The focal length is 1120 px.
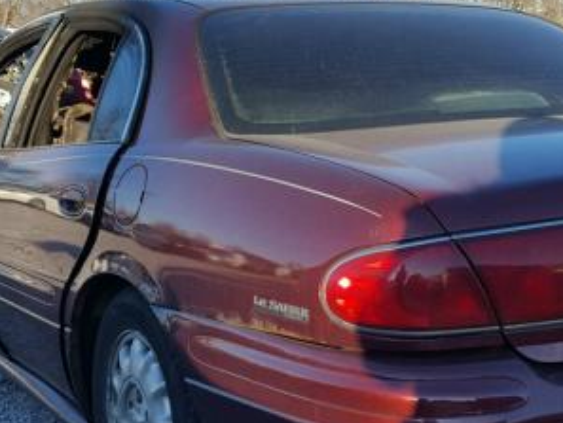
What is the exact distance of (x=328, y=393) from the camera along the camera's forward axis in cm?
234

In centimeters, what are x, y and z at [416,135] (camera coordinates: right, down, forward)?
(34, -19, 283)

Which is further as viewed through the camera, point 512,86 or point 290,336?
point 512,86

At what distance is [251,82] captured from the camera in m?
3.15

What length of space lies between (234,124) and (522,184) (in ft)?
2.99

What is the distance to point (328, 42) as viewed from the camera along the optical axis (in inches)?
132

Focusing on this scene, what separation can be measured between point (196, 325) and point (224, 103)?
26.1 inches

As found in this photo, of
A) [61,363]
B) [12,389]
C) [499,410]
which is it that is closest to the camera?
[499,410]

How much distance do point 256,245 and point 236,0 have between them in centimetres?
129

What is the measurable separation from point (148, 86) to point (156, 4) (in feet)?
1.24

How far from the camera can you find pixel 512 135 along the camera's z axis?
9.12ft

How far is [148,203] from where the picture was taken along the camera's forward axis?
2.99 metres

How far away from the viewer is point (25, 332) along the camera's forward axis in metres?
3.87

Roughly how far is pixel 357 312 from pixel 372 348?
3.2 inches

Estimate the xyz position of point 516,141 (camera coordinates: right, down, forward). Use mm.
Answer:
(573, -172, 2710)

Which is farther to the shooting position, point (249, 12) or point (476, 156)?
point (249, 12)

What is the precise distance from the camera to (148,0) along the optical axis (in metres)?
3.60

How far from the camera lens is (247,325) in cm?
257

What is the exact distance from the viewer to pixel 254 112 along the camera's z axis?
9.96ft

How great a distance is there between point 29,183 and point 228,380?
4.75 feet

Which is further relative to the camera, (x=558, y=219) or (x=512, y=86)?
(x=512, y=86)

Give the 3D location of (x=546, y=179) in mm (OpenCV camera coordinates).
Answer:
(572, -70, 2389)

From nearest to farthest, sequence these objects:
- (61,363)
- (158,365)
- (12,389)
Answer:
1. (158,365)
2. (61,363)
3. (12,389)
